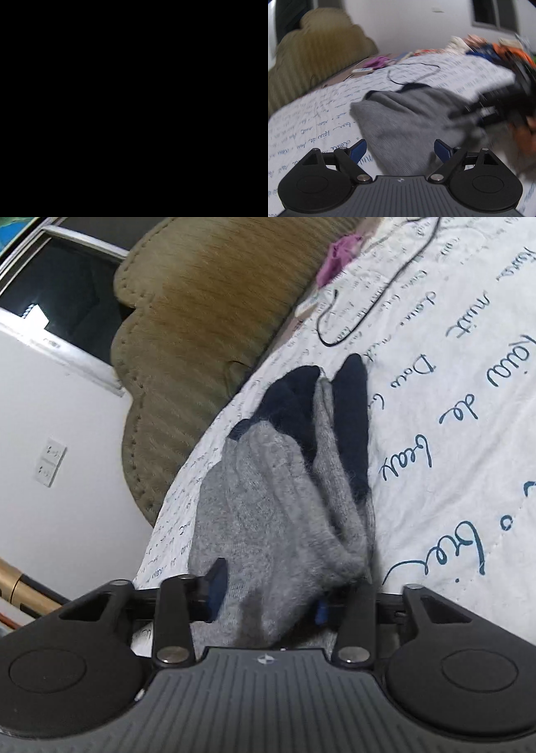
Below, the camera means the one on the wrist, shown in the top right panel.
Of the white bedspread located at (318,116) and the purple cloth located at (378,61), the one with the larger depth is the purple cloth.
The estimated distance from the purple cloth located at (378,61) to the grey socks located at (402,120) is 34.8in.
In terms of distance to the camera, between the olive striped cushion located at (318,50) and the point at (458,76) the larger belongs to the olive striped cushion located at (318,50).
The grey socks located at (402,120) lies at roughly 9.7in from the camera.
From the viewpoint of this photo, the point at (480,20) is 54.6in away.
